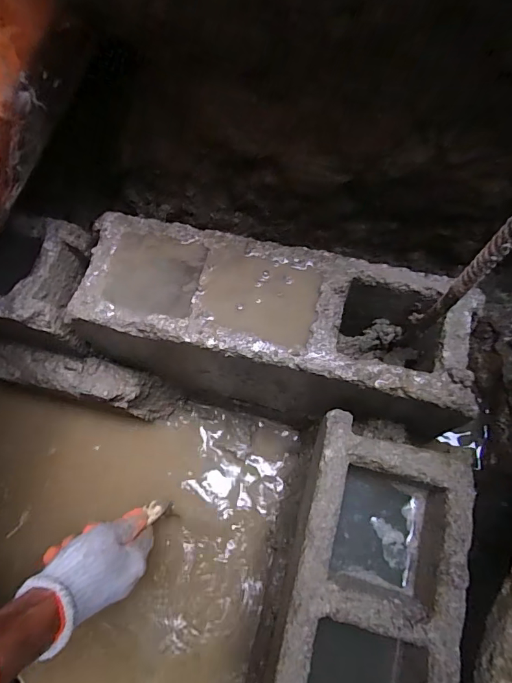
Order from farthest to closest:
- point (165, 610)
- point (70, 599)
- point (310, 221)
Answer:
1. point (165, 610)
2. point (310, 221)
3. point (70, 599)

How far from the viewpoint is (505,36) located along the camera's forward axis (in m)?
0.29

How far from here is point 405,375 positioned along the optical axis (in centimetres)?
35.7

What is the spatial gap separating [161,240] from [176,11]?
17.9cm

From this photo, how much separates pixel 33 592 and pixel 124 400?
21.5cm

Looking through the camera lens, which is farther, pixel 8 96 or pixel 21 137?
pixel 21 137

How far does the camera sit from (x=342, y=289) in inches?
15.39

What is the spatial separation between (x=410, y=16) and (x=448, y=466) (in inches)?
12.82

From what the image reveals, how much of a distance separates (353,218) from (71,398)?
0.47 m

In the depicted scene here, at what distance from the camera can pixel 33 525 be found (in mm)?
577

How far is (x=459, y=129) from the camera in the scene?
13.42 inches

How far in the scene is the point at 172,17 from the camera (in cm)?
31.9

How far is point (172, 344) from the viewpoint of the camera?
0.39 m

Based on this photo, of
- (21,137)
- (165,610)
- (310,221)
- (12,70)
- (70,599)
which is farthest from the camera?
(165,610)

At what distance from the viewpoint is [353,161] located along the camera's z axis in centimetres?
38.5

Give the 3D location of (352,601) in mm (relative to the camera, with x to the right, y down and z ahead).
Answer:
(69, 184, 306)

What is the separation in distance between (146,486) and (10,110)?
0.47 m

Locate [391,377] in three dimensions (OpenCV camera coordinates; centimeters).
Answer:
(11.2, 3.0, 35.7)

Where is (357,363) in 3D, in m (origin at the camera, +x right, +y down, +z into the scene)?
(0.085, 0.019, 0.362)

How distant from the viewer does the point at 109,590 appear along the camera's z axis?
430 millimetres

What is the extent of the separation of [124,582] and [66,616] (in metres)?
0.07

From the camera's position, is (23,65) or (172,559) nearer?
(23,65)
